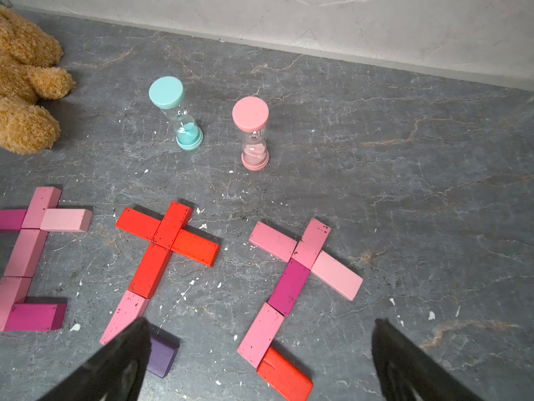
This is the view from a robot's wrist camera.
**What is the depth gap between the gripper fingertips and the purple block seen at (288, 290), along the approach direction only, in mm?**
~142mm

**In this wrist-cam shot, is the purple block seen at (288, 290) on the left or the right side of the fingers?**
right

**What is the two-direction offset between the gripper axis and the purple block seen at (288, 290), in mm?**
right 28mm; down 130mm

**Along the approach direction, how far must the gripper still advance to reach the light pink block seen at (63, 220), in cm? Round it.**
~21cm

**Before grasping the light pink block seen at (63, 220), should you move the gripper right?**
nope

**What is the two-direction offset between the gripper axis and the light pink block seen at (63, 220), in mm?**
left 289mm; down 79mm

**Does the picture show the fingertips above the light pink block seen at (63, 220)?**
nope

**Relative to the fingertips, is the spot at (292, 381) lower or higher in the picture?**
lower

